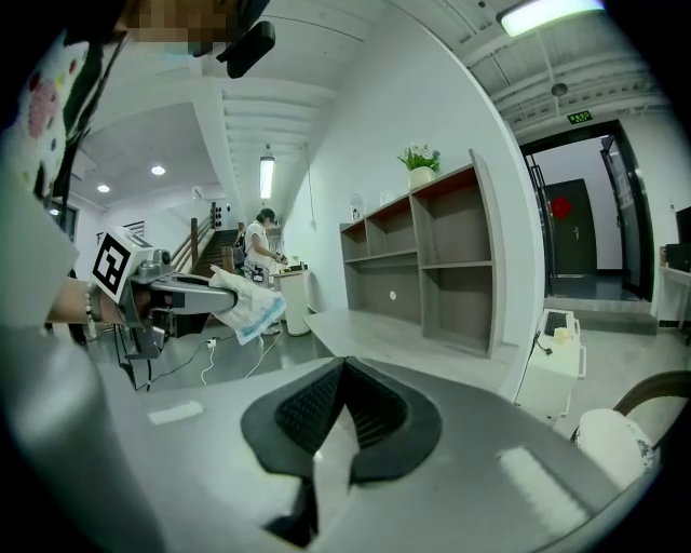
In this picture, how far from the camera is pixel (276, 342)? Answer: About 1.65 meters.
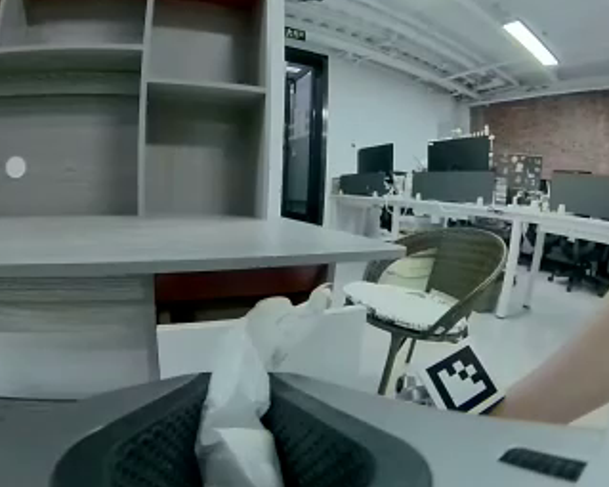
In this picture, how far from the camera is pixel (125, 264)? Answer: About 0.24 meters.
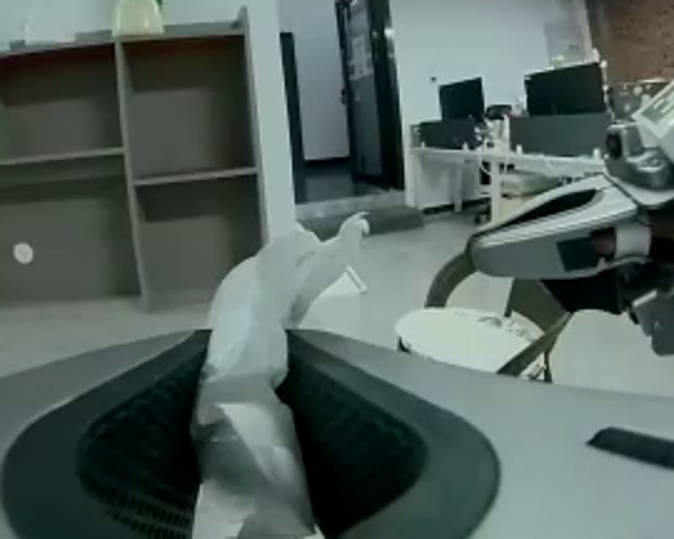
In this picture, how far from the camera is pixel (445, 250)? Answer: About 3.40 meters.
